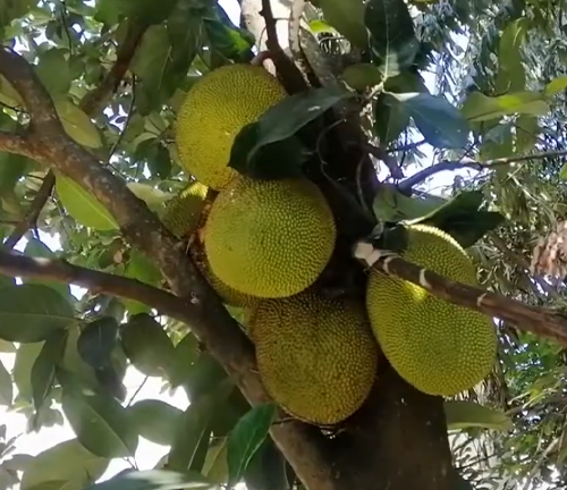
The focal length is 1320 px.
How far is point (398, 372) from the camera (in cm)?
243.8
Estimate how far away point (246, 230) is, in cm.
249.1
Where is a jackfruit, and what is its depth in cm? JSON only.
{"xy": [432, 320], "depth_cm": 245.6}
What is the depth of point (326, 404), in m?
2.435
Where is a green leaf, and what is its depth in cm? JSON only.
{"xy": [296, 113], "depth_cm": 233.4}
